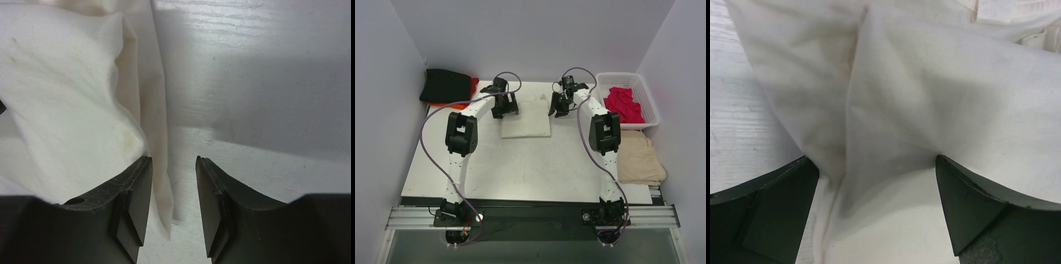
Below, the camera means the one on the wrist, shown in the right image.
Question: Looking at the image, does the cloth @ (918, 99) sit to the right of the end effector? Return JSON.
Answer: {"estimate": true}

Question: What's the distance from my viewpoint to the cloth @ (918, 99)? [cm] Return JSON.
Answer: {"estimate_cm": 13.3}

